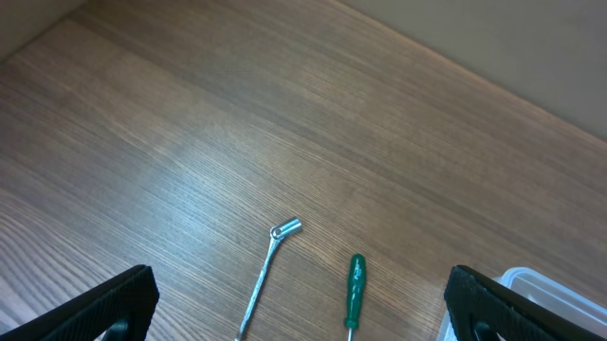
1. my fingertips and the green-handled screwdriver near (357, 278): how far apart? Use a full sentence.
The gap from the gripper tips to the green-handled screwdriver near (357, 278) is around 25.2 cm.
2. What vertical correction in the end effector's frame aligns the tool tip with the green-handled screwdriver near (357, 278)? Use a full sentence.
The TCP, moving up or down in the gripper frame to center on the green-handled screwdriver near (357, 278), needs to go 17.4 cm down.
